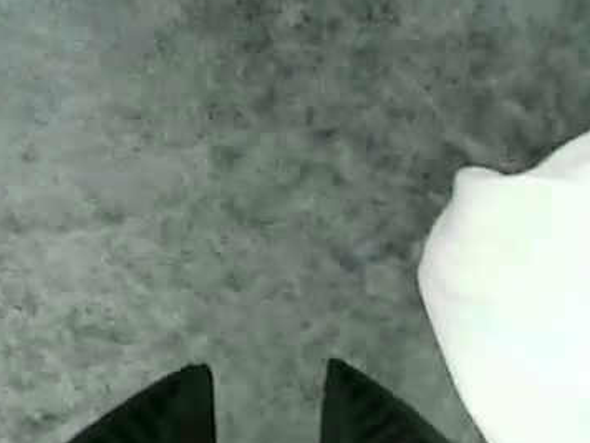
the point at <120, 194> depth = 17.8 centimeters
the point at <42, 321> observed depth = 18.4 centimeters
true distance the point at <42, 321> to the point at <577, 102> = 13.9 centimeters
